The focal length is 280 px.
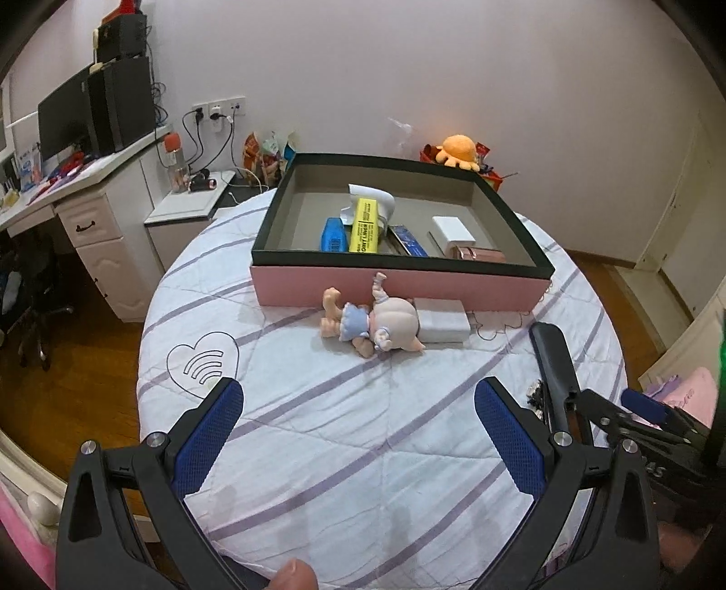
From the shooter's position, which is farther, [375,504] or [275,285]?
[275,285]

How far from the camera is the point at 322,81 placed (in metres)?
0.870

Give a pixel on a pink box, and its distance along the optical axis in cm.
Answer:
[399,286], 23.0 cm

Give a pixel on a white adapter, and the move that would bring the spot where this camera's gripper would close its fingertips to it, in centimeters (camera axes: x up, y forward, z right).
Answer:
[443, 320], offset (1.7, 9.5, 7.3)

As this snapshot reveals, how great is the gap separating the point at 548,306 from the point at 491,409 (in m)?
0.251

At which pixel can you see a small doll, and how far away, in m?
(370, 322), 0.214 m

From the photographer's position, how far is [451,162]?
98.5 centimetres

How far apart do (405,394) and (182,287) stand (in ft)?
0.766

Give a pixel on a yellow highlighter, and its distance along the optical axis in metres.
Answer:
[365,226], 0.266 metres

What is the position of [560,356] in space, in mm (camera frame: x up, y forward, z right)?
(-55, 212, 195)

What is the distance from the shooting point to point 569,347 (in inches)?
9.07

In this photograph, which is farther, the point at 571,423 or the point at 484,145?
the point at 484,145

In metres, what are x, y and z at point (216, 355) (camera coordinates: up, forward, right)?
(-0.045, 0.199, -0.111)

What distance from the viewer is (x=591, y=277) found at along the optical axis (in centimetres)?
157.6

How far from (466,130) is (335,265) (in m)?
1.234

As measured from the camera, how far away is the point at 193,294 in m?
0.240

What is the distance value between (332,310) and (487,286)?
14.2 cm

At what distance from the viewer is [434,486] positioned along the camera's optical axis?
0.148 meters

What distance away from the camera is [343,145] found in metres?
1.087

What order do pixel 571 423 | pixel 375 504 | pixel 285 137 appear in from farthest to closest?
pixel 285 137 → pixel 571 423 → pixel 375 504

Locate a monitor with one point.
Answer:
(64, 123)

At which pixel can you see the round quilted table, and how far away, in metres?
(345, 409), 0.184 metres

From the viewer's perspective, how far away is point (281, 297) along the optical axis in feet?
0.769
